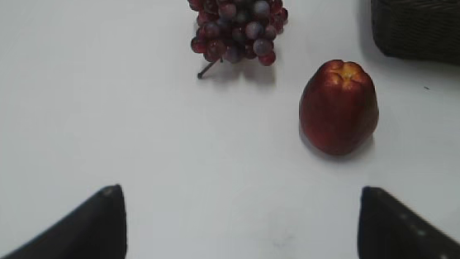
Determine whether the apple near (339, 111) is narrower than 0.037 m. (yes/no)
No
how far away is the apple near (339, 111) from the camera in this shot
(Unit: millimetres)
340 mm
